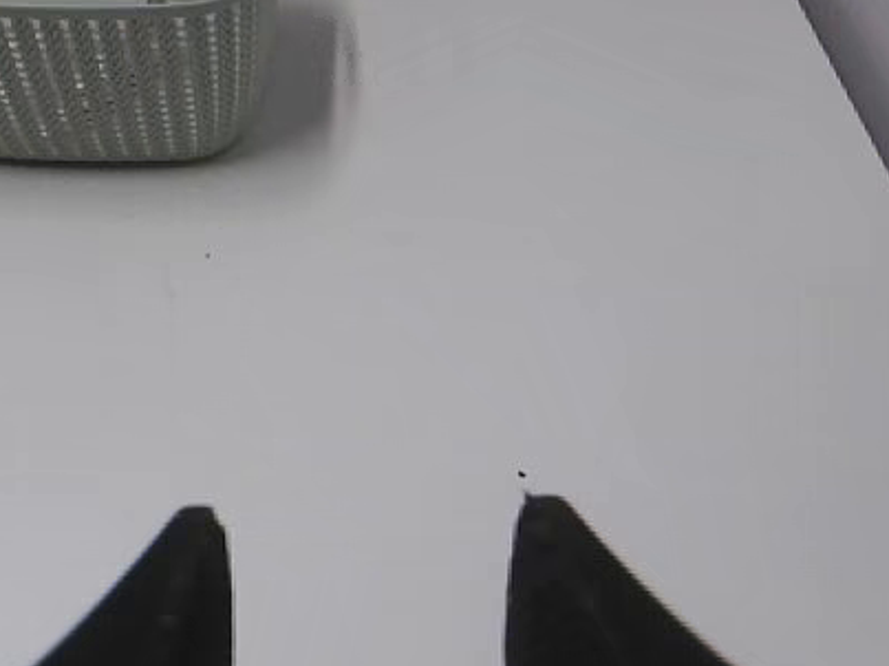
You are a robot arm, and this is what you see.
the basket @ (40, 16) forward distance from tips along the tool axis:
13.0 inches
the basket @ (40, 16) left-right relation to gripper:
left
